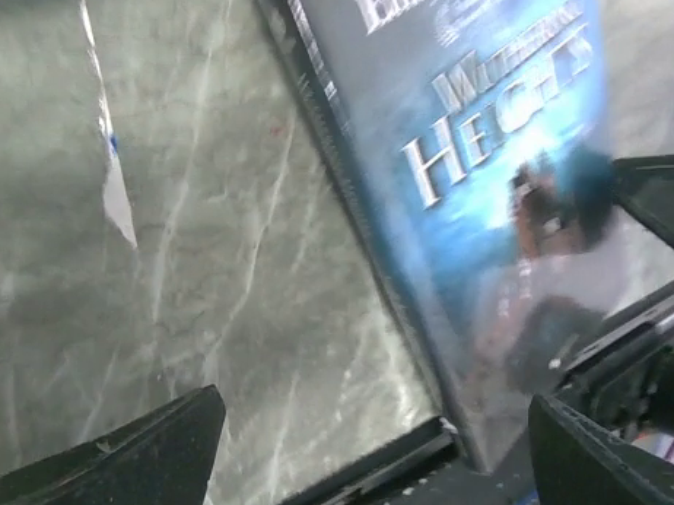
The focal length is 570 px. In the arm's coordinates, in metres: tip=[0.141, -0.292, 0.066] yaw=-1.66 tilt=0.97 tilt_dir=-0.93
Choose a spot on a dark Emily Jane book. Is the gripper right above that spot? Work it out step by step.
Dark Emily Jane book: pixel (452, 99)
Going straight down, the gripper lands at: (248, 355)
Error right in the picture ≈ 0.071 m
Error up in the picture ≈ 0.082 m
Picture right, in the arm's axes = (cos(yaw), sin(yaw)) = (cos(-1.66), sin(-1.66)) = (-0.089, -0.996)
Picture up, in the arm's axes = (-sin(yaw), cos(yaw)) = (0.996, -0.089)
Move = error right × picture right + error up × picture up = 0.071 × (-0.089, -0.996) + 0.082 × (0.996, -0.089) = (0.075, -0.078) m
New position = tip + move = (0.141, -0.292) + (0.075, -0.078) = (0.216, -0.370) m
Length of the move = √(0.075² + (-0.078)²) = 0.108 m
Lined up (within 0.02 m)? 0.108 ≥ 0.02, so no
